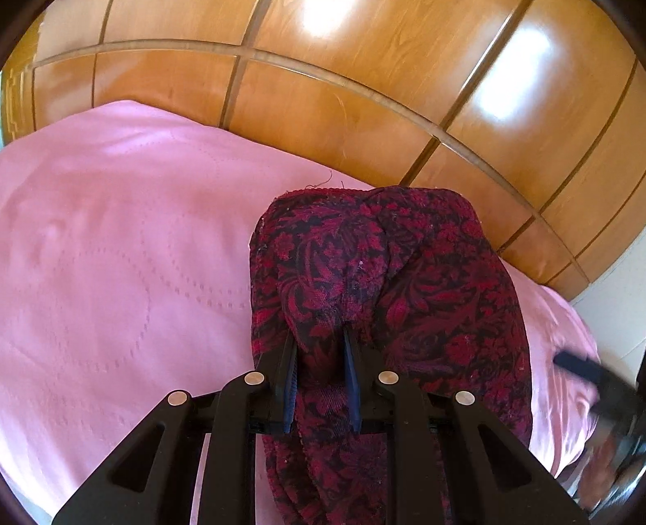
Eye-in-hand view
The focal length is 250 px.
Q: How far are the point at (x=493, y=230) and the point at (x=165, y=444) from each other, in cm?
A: approx. 71.7 centimetres
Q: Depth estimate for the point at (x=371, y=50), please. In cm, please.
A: approx. 30.1 centimetres
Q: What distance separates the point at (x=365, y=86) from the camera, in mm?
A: approx. 355 millimetres
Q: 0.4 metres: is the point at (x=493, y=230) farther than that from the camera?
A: yes
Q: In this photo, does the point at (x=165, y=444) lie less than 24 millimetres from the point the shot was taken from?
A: no
